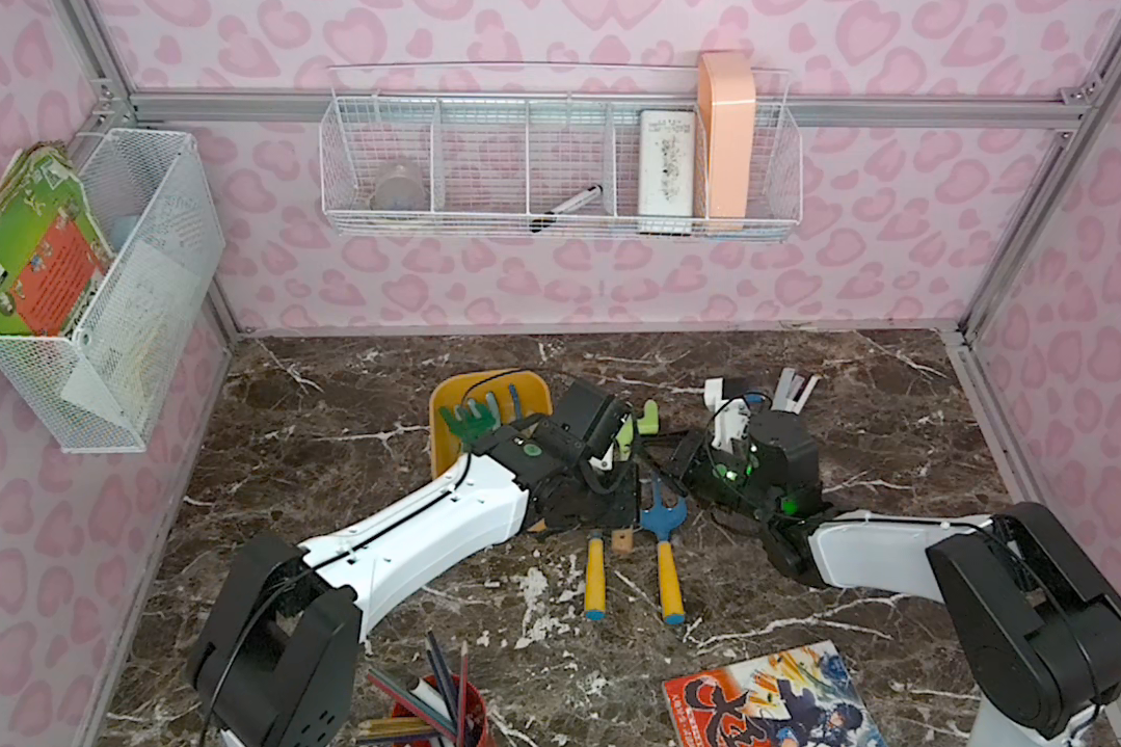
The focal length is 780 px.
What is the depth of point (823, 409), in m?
1.14
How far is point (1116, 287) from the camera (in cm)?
97.1
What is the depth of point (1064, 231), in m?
1.06
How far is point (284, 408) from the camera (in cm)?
114.1
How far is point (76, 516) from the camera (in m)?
0.91
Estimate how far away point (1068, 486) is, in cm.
107.1
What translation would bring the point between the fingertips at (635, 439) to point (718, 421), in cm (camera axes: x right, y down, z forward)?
8.7, -2.4, -5.7
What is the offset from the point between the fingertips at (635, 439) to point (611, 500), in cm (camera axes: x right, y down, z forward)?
-3.7, 5.3, -13.9
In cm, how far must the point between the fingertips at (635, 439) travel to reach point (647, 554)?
16.2
